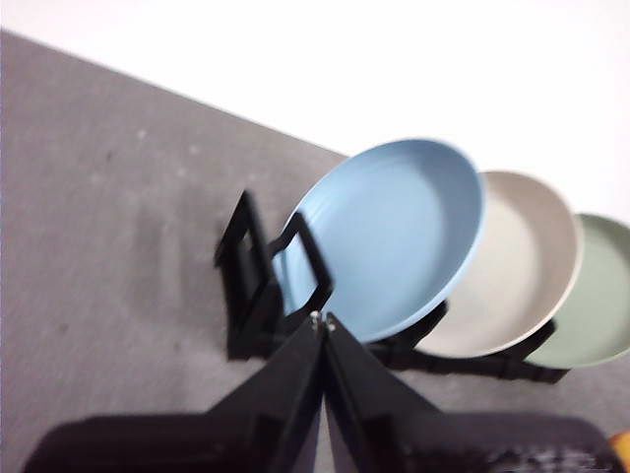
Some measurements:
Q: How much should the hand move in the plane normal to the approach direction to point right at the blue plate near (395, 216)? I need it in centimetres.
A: 6.6 cm to the right / 5.3 cm down
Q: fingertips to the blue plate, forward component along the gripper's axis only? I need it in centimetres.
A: 27.2 cm
